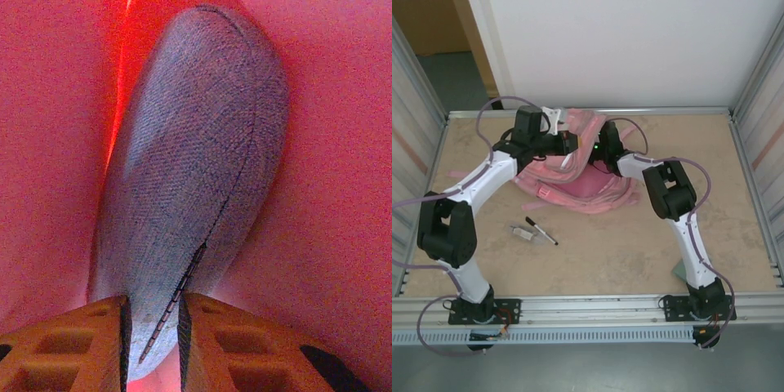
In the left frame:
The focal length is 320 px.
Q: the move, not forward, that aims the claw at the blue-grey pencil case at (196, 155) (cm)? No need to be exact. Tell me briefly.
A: Move the gripper 1 cm right and 5 cm up.
